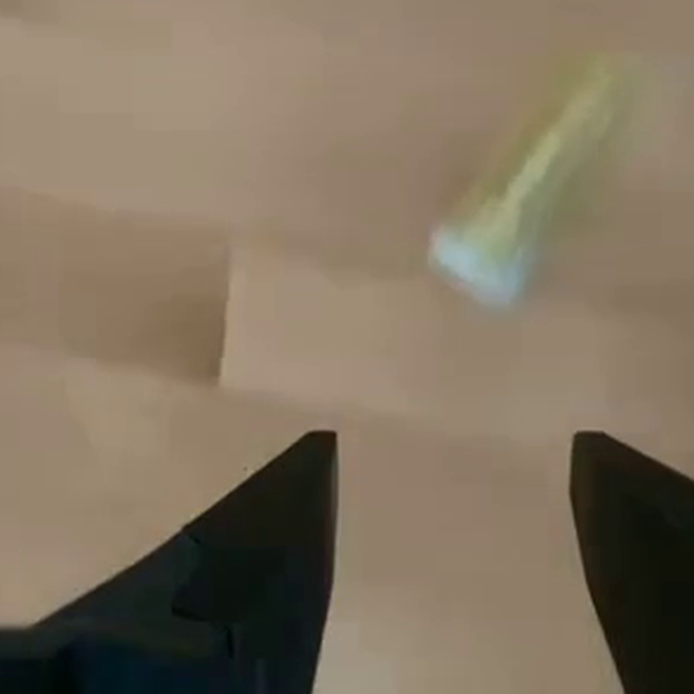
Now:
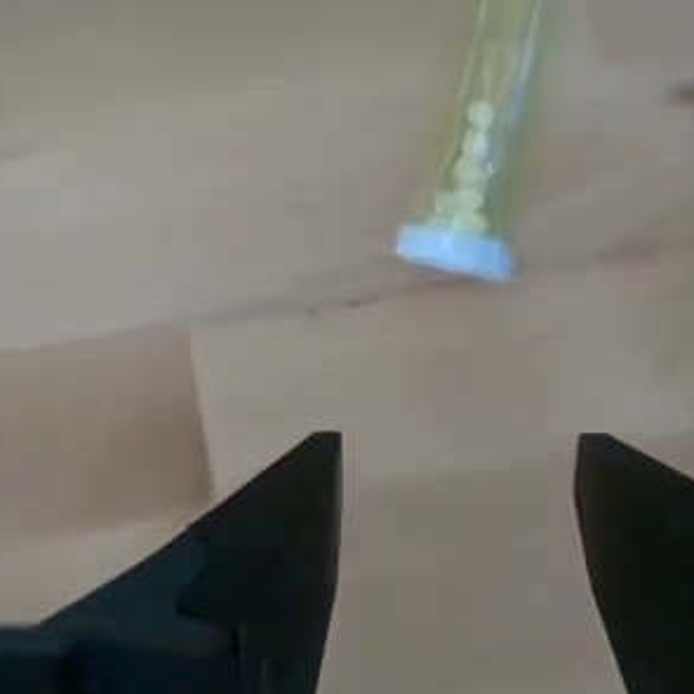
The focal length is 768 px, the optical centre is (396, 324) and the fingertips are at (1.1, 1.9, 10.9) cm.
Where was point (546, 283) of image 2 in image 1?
[545, 311]
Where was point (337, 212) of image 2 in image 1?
[392, 196]
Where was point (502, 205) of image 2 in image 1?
[531, 237]
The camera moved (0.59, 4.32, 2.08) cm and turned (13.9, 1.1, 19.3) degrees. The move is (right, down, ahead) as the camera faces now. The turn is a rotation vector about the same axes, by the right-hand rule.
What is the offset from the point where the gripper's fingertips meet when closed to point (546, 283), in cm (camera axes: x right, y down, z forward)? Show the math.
Match in image 1: (545, 311)
Lens distortion: small
Corrected for the turn = (545, 311) rotated by (-13.9, -1.1, -19.3) degrees = (551, 449)
Shift in y = 449 − 283 = 166 px
Pixels from centre = 449 − 324 = 125 px
Depth = (focal length × move down − pixels from centre × move ahead) / shift = (768 × 4.32 − 125 × 2.08) / 166 = (3317.76 − 260) / 166 = 3057.76 / 166 = 18.4 cm
Right of the camera = (x − centre x) × depth / focal length = (546 − 396) × 18.4 / 768 = 3.6 cm
Down from the camera = (y − centre y) × depth / focal length = (283 − 324) × 18.4 / 768 = -1.0 cm
From the fingertips = (right, down, depth) − fingertips = (3.6, -1.0, 18.4) − (1.1, 1.9, 10.9) = (2.5, -2.9, 7.5) cm
Would closing now pinch that exact spot? no
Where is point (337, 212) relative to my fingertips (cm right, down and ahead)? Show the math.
Match in image 1: (392, 196)
Lens distortion: small
Corrected for the turn = (392, 196) rotated by (-13.9, -1.1, -19.3) degrees = (367, 391)
Shift in y = 391 − 212 = 179 px
Pixels from centre = 391 − 324 = 67 px
Depth = (focal length × move down − pixels from centre × move ahead) / shift = (768 × 4.32 − 67 × 2.08) / 179 = (3317.76 − 139.36) / 179 = 3178.4 / 179 = 17.8 cm
Right of the camera = (x − centre x) × depth / focal length = (337 − 396) × 17.8 / 768 = -1.4 cm
Down from the camera = (y − centre y) × depth / focal length = (212 − 324) × 17.8 / 768 = -2.6 cm
From the fingertips = (right, down, depth) − fingertips = (-1.4, -2.6, 17.8) − (1.1, 1.9, 10.9) = (-2.5, -4.5, 6.9) cm
Would closing now pinch that exact spot? no
